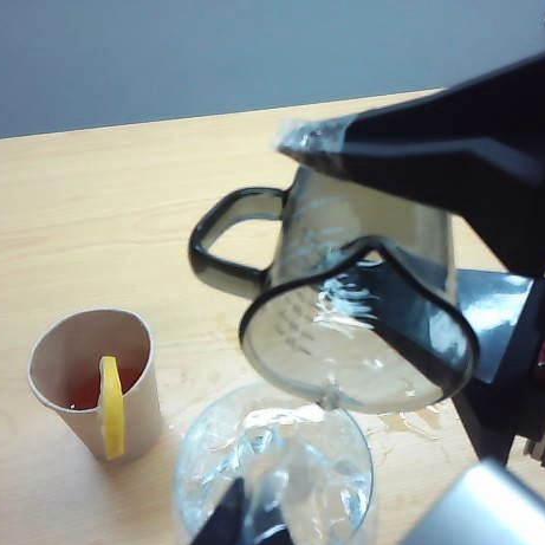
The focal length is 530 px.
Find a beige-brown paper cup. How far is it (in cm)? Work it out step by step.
Pixel: (64, 359)
Endpoints: (85, 312), (101, 459)
Size in the image = √((101 − 85)² + (459 − 312)²) = 148 px
Real size ≈ 10.3 cm
Depth = focal length × real size / size in the image = 530 × 10.3 / 148 = 36.9 cm
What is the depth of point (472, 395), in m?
0.160
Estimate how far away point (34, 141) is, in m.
0.633
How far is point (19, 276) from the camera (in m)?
0.492
